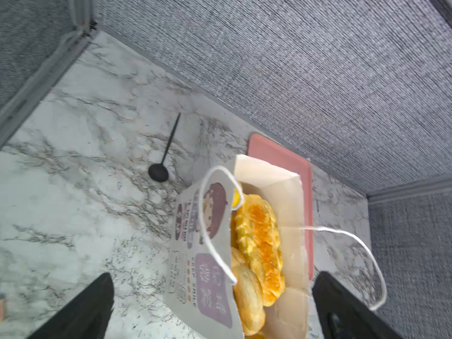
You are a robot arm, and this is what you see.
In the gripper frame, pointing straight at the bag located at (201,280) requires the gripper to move down.
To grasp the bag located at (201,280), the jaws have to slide left.
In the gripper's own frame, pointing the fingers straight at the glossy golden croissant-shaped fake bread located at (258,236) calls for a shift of 7 cm to the right and 12 cm down.
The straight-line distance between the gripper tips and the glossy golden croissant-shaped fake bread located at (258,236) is 20 cm.
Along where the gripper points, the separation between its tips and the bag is 12 cm.
